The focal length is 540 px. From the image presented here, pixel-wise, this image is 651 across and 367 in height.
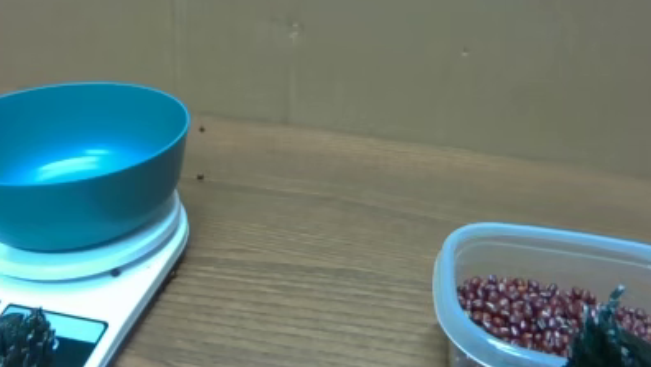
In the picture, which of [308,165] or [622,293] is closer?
[622,293]

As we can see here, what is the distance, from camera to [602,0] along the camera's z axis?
517 millimetres

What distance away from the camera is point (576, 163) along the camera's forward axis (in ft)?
1.955

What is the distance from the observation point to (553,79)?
56.0cm

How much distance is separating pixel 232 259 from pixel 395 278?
0.407ft

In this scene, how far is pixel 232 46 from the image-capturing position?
0.617 metres

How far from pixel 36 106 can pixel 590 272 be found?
418mm

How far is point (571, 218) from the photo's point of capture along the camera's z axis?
497mm

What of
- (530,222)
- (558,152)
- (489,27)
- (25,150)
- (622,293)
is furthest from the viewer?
(558,152)

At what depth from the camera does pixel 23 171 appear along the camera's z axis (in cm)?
41.2

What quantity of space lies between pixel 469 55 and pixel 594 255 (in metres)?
0.296

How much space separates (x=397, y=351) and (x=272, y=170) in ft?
0.825

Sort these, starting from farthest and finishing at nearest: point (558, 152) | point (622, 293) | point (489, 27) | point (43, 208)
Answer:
point (558, 152)
point (489, 27)
point (622, 293)
point (43, 208)

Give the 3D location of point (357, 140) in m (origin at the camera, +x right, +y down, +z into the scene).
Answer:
(0.037, -0.050, 0.620)

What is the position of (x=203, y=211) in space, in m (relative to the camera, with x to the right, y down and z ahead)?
(-0.107, 0.024, 0.468)

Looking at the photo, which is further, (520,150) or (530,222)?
(520,150)

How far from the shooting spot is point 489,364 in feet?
0.835

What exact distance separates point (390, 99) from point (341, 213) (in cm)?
18.6

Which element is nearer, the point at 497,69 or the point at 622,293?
the point at 622,293

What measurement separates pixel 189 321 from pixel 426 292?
168 mm

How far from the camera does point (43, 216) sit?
1.009 ft

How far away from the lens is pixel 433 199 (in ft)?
1.677

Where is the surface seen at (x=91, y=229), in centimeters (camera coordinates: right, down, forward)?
(-14.5, 2.8, 32.8)
